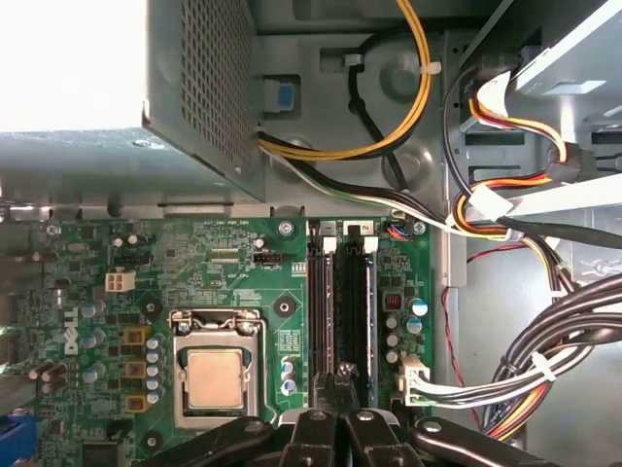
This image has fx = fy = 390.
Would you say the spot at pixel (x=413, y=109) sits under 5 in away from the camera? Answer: no
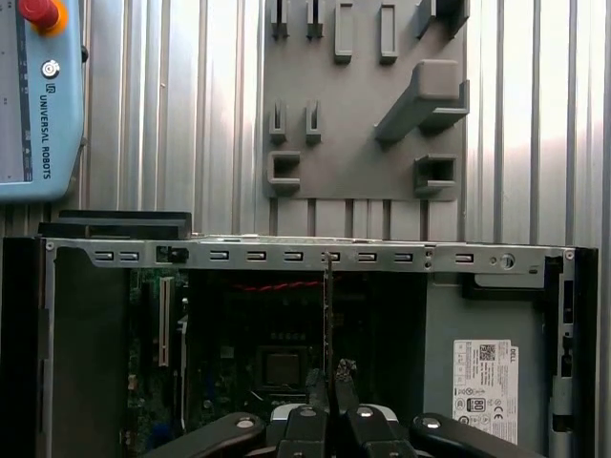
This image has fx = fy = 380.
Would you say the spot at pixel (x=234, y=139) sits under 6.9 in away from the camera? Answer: no
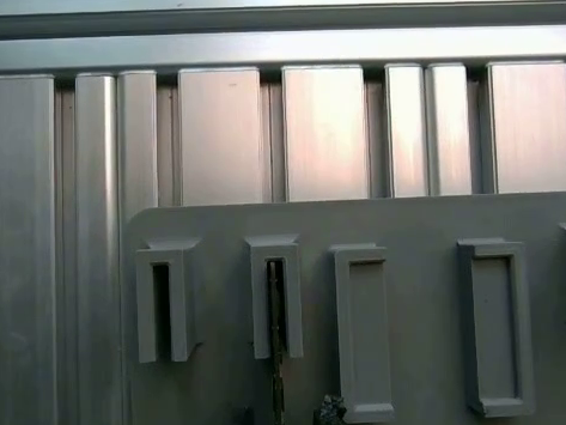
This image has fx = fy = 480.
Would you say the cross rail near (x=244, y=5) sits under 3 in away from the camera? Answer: no
